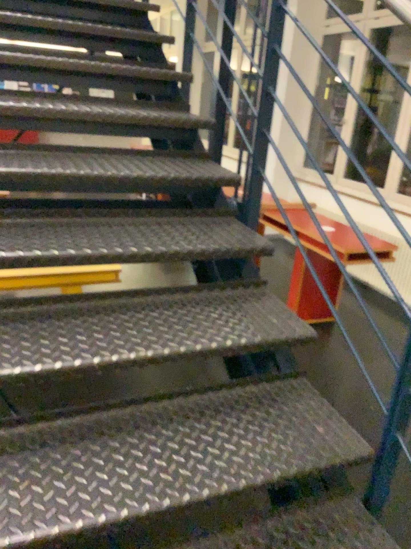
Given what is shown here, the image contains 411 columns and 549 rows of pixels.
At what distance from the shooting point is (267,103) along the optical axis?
1.71m

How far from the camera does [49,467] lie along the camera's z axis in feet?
3.25

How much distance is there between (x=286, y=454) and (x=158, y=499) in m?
0.33

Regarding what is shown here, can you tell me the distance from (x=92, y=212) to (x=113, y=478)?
0.95 metres

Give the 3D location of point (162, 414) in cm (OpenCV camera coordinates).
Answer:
(-11, 38, 120)

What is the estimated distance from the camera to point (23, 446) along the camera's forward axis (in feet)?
3.44

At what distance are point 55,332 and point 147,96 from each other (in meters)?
1.33

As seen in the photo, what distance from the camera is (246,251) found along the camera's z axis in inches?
60.0

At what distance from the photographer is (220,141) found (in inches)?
78.1

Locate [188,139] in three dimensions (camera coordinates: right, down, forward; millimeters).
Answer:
(-68, -536, 1924)

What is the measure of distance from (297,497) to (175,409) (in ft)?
1.41

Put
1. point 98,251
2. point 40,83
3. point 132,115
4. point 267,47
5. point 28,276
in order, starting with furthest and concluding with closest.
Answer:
1. point 28,276
2. point 40,83
3. point 132,115
4. point 267,47
5. point 98,251

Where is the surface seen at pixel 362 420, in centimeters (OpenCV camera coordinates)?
(95, 92, 280)

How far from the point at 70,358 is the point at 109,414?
19cm

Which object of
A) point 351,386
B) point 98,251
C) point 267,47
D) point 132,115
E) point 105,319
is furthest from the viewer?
point 351,386

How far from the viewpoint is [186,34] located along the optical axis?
7.36 ft

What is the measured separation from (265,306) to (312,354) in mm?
2245

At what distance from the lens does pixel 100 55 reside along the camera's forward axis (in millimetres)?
2186

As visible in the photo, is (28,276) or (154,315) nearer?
(154,315)

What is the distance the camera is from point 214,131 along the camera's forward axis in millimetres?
1955

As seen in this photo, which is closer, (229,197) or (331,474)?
(331,474)

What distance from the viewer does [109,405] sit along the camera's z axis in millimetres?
1185

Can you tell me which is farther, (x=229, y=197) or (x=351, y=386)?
(x=351, y=386)
